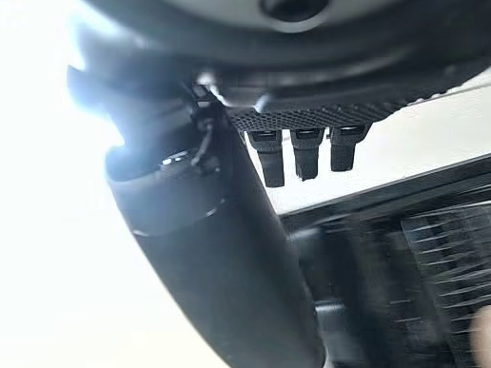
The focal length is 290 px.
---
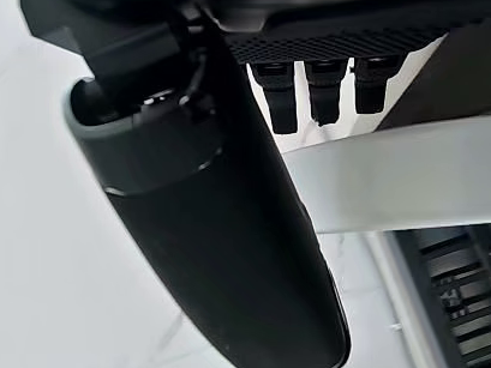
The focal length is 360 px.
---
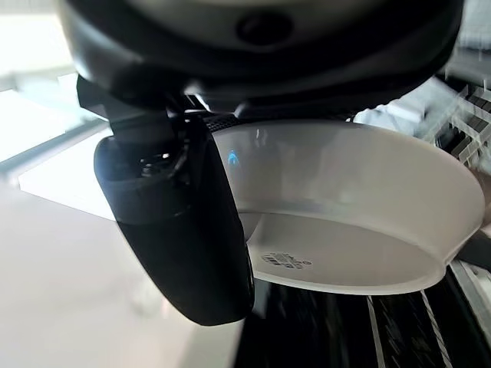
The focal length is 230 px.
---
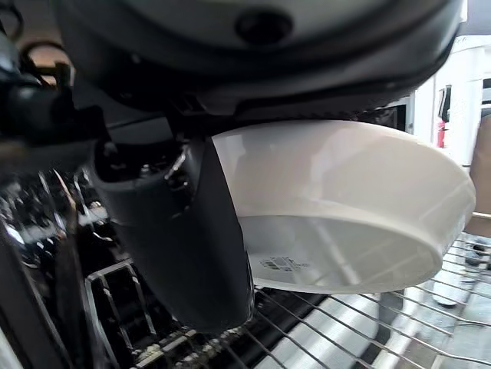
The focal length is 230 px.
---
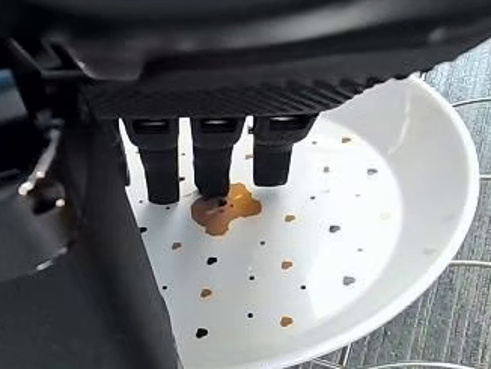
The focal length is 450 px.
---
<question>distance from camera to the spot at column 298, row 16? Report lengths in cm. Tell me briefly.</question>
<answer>About 4.9 cm.</answer>
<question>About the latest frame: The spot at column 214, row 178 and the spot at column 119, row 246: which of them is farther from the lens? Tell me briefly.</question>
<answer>Looks like the spot at column 214, row 178.</answer>
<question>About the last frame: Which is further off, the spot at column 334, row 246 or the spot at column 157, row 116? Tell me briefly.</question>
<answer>The spot at column 334, row 246 is the farther one.</answer>
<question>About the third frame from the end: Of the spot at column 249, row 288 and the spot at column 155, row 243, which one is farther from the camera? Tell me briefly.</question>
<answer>The spot at column 249, row 288.</answer>
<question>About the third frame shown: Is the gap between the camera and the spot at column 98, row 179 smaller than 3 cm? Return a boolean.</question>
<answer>False</answer>
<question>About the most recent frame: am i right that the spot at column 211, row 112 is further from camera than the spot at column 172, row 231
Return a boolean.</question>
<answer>False</answer>
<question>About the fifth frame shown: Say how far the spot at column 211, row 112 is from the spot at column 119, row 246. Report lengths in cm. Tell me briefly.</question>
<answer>I get 3.0 cm.</answer>
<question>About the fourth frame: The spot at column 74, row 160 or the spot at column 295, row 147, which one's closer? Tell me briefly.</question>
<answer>It looks like the spot at column 295, row 147 is nearer.</answer>
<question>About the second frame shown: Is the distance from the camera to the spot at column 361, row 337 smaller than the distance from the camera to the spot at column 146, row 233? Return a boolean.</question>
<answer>False</answer>
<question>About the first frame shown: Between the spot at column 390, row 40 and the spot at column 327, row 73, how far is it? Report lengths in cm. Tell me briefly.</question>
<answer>~1.0 cm</answer>
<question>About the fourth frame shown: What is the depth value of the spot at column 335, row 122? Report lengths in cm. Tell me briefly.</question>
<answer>Roughly 8.4 cm from the viewpoint.</answer>
